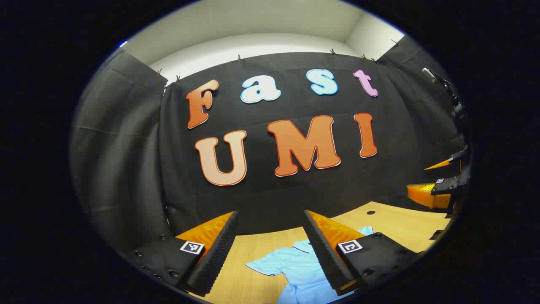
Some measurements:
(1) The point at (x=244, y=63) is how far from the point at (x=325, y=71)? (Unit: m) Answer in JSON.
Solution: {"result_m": 0.594}
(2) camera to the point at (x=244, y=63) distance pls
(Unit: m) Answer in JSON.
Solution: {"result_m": 0.761}
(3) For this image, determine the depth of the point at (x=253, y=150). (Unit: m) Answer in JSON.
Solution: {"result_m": 0.712}
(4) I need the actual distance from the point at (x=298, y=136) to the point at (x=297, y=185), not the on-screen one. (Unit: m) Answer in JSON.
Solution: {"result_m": 0.300}
